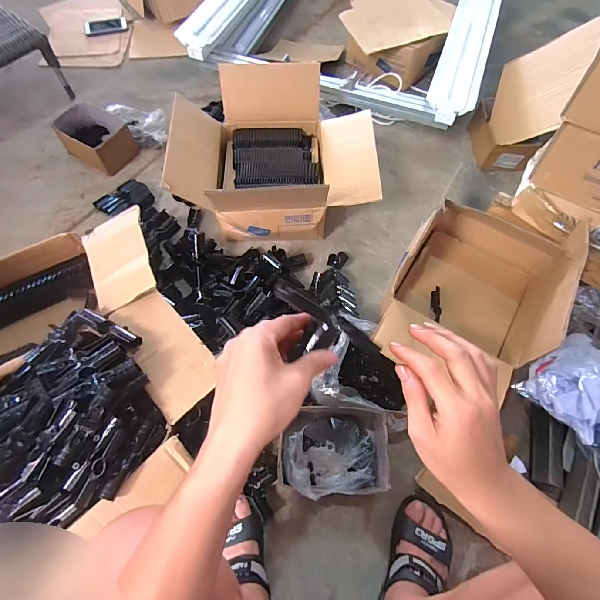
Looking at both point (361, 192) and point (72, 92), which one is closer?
point (361, 192)

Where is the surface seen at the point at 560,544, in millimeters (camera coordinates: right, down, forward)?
(205, 192, 273)

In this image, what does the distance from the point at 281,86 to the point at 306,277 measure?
1.638 feet

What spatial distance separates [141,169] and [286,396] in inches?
40.80

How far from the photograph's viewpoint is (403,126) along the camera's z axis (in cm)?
113.8

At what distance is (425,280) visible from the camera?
0.844 m

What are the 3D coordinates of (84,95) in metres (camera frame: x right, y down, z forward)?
(-0.743, -0.707, 1.197)

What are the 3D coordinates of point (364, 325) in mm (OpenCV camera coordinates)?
(140, 56, 755)

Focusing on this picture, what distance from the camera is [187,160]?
82.6cm

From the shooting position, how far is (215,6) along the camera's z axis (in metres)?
1.087

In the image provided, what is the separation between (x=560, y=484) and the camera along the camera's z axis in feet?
2.240

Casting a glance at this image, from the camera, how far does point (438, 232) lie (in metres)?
0.916

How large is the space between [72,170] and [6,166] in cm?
18.5

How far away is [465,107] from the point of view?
0.899 meters

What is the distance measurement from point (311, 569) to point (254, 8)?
1.570 m

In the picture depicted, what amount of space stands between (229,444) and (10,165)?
4.007ft

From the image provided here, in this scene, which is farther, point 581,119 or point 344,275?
point 344,275

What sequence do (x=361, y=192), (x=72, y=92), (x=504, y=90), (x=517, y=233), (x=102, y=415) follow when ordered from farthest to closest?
(x=72, y=92), (x=504, y=90), (x=361, y=192), (x=517, y=233), (x=102, y=415)

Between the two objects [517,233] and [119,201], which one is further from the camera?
[119,201]

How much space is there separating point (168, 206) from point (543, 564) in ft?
3.397

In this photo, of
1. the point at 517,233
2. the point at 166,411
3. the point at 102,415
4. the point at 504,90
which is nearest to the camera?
the point at 102,415

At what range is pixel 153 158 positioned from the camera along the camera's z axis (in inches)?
42.66

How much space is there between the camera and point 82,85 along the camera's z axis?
3.902 feet
